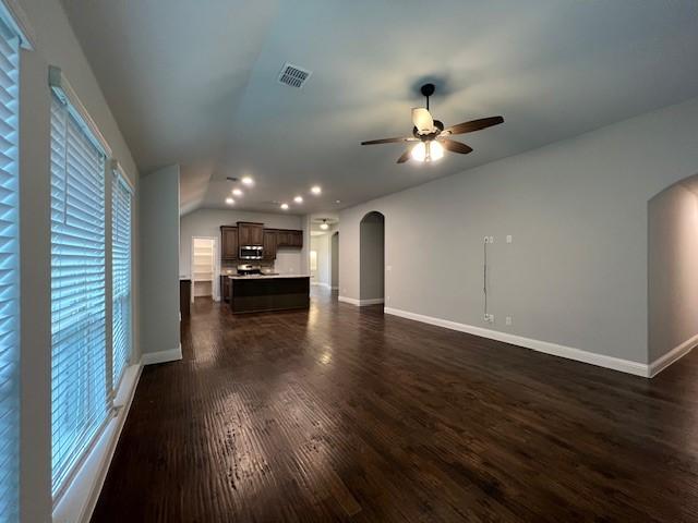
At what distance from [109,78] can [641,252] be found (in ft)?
17.0

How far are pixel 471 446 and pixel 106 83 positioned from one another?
3526 mm

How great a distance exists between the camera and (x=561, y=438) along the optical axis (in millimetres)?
2186

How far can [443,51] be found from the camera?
2180mm

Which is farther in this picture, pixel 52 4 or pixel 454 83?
pixel 454 83

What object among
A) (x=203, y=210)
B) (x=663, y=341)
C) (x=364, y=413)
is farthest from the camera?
(x=203, y=210)

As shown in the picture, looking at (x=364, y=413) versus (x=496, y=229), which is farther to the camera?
(x=496, y=229)

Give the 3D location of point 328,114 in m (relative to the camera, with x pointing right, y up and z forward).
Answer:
(-0.21, 1.55, 3.08)

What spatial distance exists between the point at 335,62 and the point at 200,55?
968 millimetres

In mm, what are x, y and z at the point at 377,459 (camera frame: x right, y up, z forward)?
(193, -1324, 1953)

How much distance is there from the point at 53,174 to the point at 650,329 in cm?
525

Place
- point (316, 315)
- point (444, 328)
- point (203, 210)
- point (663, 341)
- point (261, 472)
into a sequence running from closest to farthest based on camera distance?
1. point (261, 472)
2. point (663, 341)
3. point (444, 328)
4. point (316, 315)
5. point (203, 210)

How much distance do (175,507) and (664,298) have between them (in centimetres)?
526

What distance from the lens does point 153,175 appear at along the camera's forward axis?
380 cm

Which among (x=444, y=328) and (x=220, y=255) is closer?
(x=444, y=328)

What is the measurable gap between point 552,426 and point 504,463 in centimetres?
74

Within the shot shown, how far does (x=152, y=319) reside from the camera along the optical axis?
373 cm

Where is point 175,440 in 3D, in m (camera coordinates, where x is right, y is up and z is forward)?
(-1.28, -1.32, 2.15)

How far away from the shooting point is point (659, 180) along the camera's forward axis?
3154 millimetres

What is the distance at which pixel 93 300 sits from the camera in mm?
1851

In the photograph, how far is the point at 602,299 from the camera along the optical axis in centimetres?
359

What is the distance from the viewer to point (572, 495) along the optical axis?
5.44ft

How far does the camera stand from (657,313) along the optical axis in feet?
11.2
